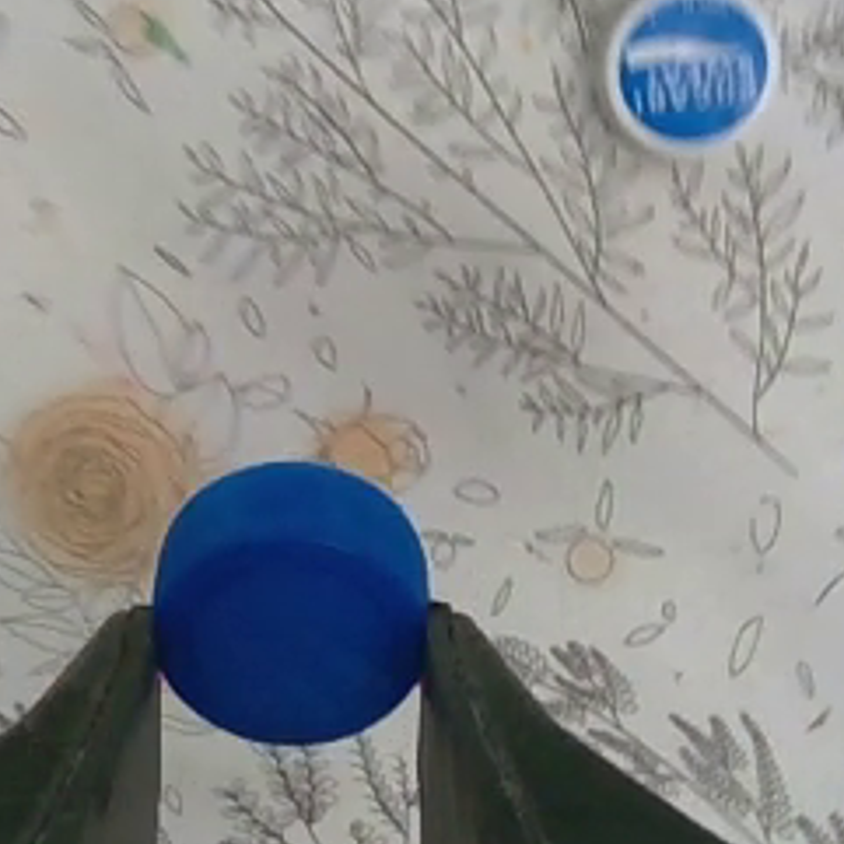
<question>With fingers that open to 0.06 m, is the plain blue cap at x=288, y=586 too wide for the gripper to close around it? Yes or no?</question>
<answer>no</answer>
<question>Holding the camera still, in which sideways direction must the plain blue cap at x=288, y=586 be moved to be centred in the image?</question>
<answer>right</answer>
